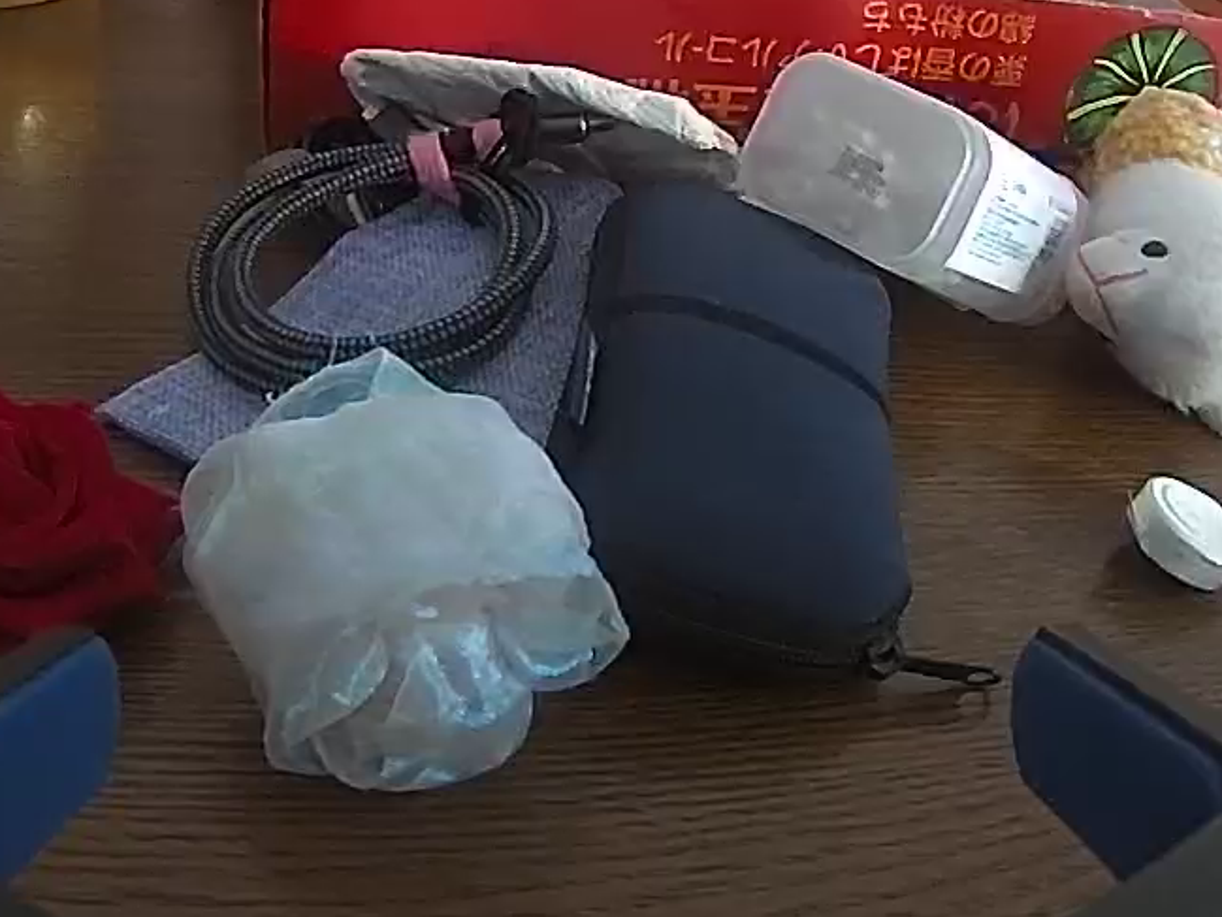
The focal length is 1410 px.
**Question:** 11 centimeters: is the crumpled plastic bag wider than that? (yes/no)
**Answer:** no

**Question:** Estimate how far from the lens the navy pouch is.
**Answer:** It's roughly 26.4 centimeters from the lens.

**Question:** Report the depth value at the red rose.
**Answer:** Close to 22.7 centimeters.

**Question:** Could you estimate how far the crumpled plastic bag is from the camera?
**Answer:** Roughly 20.7 centimeters from the viewpoint.

